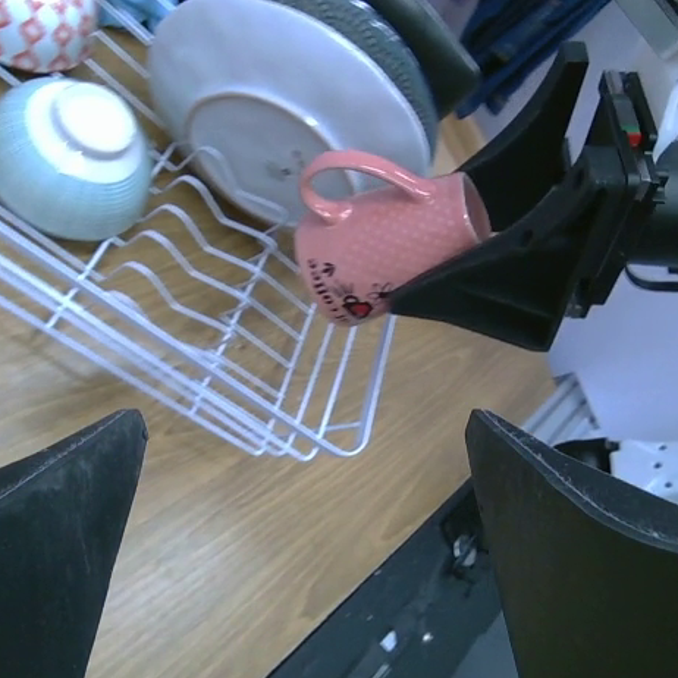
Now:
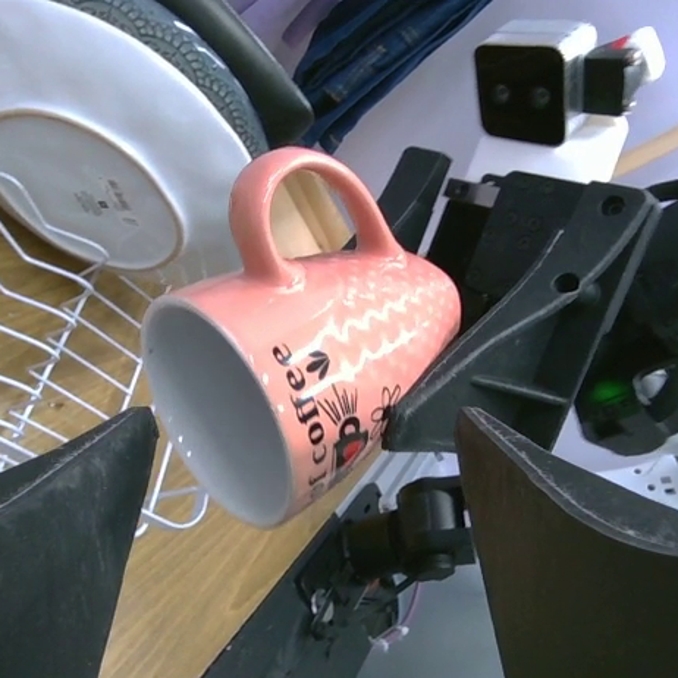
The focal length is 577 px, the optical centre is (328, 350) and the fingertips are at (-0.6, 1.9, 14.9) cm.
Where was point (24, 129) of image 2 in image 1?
[227, 109]
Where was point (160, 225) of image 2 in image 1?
[333, 187]
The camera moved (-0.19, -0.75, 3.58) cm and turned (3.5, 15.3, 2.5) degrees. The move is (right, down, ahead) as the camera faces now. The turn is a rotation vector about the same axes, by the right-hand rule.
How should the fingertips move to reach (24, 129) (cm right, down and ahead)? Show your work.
Same point in image 1: (227, 109)
Lens distortion: small, but the point shifts too little to triangulate reliably
Depth ≈ 30.9 cm
Right of the camera ≈ -16.5 cm
Down from the camera ≈ -12.0 cm
From the fingertips = (right, down, depth) - fingertips = (-16.5, -12.0, 30.9) - (-0.6, 1.9, 14.9) = (-15.9, -13.9, 16.0) cm
Between the fingers? no
